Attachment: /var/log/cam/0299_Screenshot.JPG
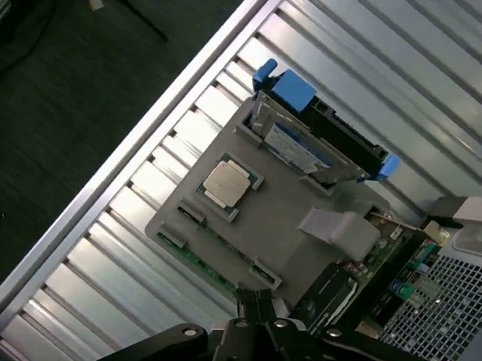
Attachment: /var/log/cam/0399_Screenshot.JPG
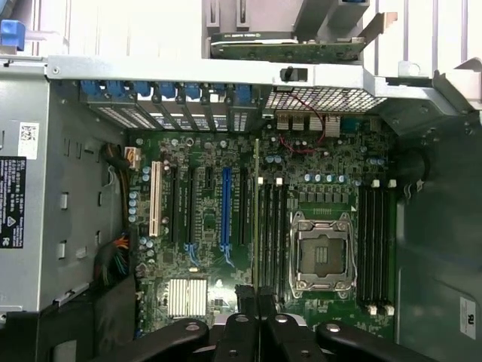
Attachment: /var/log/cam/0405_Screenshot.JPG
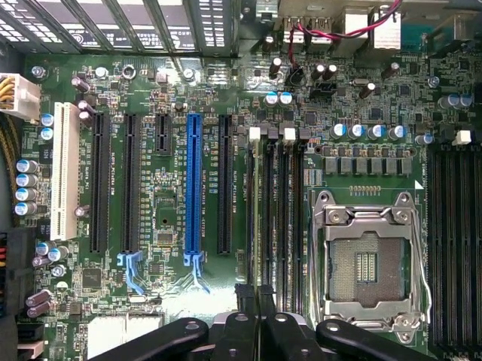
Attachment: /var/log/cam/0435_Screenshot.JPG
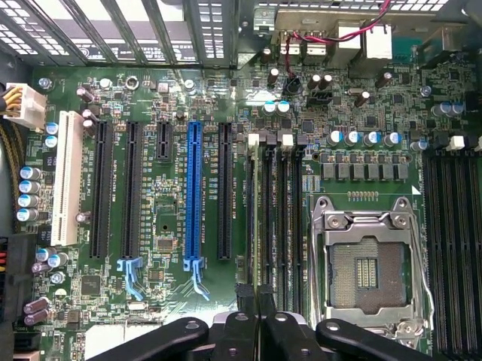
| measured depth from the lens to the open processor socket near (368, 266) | 20.0 cm |
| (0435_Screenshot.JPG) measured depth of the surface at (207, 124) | 20.9 cm |
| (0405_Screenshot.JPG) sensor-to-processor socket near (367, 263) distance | 19.8 cm |
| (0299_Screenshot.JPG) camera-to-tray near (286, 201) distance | 36.4 cm |
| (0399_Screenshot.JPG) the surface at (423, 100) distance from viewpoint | 22.9 cm |
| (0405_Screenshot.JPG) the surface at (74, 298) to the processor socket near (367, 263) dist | 19.5 cm |
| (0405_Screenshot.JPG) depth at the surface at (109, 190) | 19.5 cm |
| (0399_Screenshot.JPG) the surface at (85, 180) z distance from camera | 26.5 cm |
